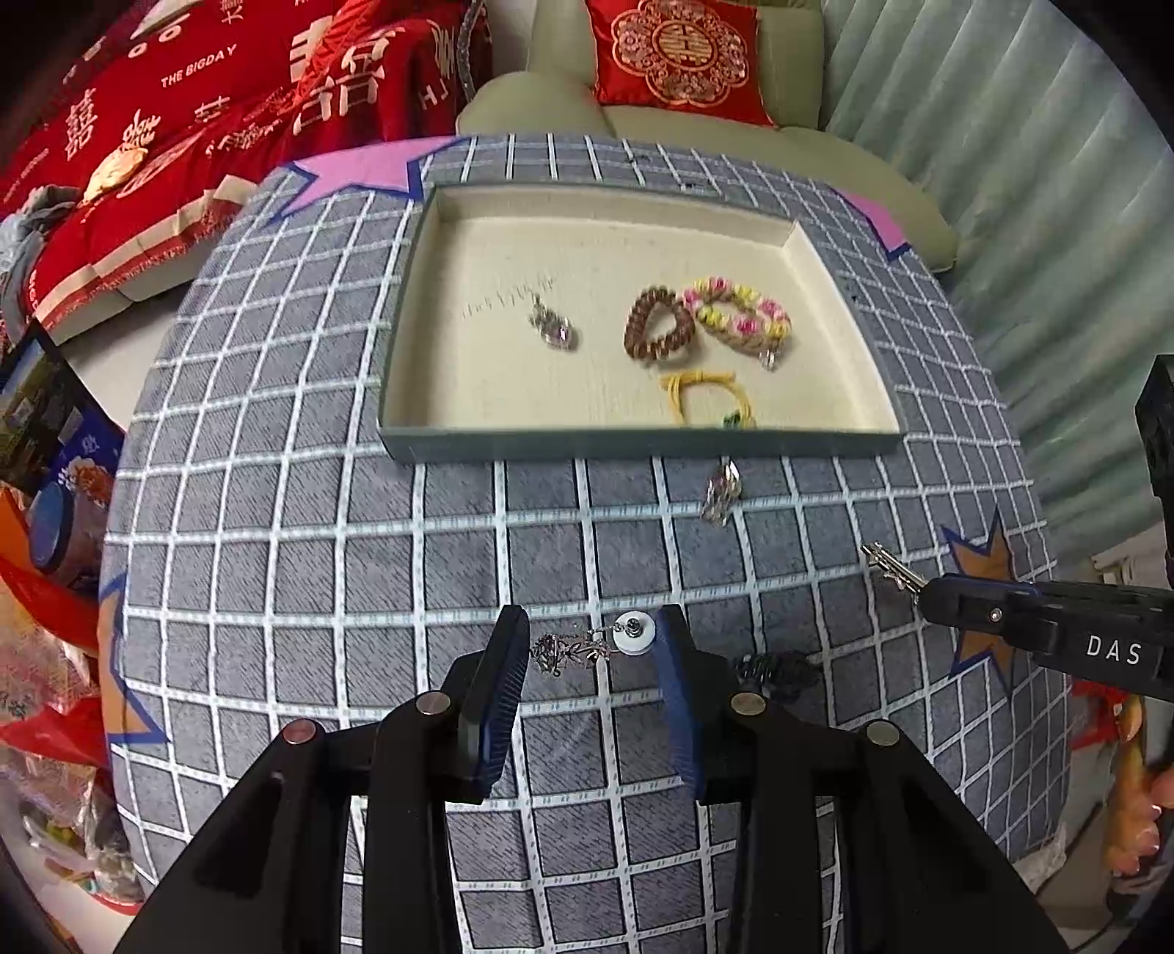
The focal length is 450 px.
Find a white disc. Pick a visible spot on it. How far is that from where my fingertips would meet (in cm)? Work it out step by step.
Where the fingertips would meet: at (591, 620), depth ~ 13.1 cm
White disc: at (635, 632), depth ~ 13.3 cm
Forward = object depth - fingertip depth = 13.3 - 13.1 = 0.2 cm
Right of the fingertips ~ 1.3 cm
Down from the fingertips ~ 0.5 cm
Total distance = sqrt(forward**2 + right**2 + down**2) = sqrt(0.2**2 + 1.3**2 + 0.5**2) = 1.4 cm
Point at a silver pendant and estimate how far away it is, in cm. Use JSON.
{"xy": [552, 327], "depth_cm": 24.3}
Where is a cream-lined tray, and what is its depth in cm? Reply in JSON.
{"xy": [639, 445], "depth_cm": 21.6}
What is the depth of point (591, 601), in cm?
20.2
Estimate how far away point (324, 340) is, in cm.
23.1
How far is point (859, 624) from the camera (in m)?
0.216
